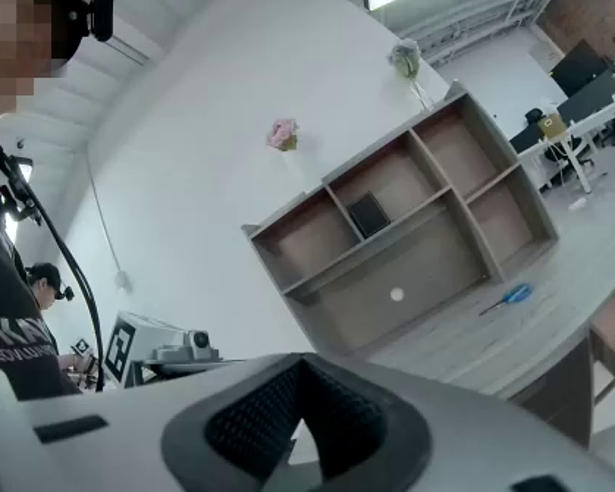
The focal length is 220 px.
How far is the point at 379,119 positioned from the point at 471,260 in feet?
1.991

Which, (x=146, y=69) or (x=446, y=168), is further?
(x=146, y=69)

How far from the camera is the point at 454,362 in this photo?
414 mm

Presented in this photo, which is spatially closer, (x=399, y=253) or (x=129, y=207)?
(x=399, y=253)

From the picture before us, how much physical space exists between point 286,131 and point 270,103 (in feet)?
0.974

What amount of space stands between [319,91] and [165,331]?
962 mm

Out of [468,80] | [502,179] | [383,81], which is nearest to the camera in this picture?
[502,179]

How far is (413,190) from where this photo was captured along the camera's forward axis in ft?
2.325

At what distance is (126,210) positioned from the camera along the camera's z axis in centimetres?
111.0

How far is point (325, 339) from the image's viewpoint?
73.6 cm

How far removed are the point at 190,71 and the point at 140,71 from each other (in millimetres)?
589

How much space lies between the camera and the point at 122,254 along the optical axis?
3.714 feet

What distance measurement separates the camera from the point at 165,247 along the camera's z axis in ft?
3.371

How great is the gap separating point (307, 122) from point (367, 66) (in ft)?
1.144

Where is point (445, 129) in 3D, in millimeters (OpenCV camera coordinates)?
(490, -412, 671)

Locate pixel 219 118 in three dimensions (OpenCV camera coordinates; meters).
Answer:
(-0.411, -0.603, 0.925)

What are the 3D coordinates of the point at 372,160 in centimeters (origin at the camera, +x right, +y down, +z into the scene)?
(21.0, -27.6, 68.4)

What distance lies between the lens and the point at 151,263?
1059 millimetres

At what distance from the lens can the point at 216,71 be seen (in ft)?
3.054

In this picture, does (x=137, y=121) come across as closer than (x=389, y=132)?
No

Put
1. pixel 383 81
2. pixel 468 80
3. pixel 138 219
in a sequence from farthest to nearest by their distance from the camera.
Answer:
pixel 468 80, pixel 138 219, pixel 383 81

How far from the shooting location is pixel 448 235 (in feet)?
2.265

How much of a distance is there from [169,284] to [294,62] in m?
1.222
